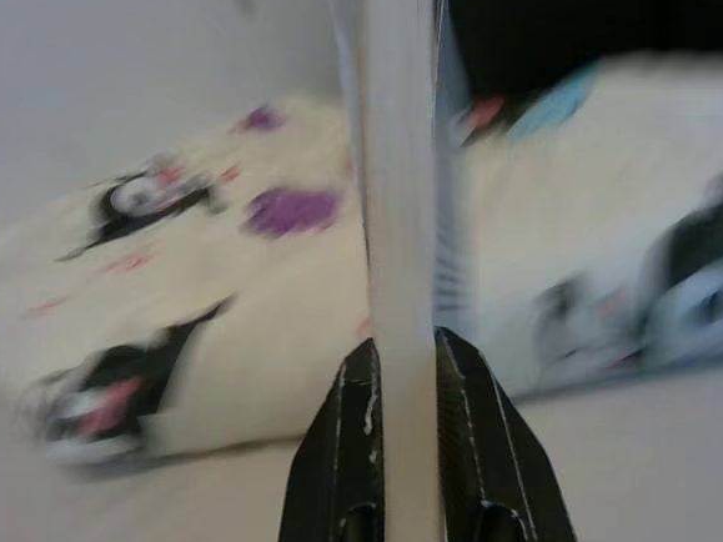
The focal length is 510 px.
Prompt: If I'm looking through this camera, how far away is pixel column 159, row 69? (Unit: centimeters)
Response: Approximately 77.8 centimeters.

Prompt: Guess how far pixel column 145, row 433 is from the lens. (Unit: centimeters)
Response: It's 33.6 centimeters away.

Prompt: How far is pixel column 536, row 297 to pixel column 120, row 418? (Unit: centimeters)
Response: It's about 27.3 centimeters.

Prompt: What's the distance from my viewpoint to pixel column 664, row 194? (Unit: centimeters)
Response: It's roughly 30.2 centimeters from the lens.

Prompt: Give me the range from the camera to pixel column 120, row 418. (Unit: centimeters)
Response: The camera is 33.5 centimeters from pixel column 120, row 418.

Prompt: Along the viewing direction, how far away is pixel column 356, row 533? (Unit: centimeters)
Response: 6.6 centimeters from the camera.

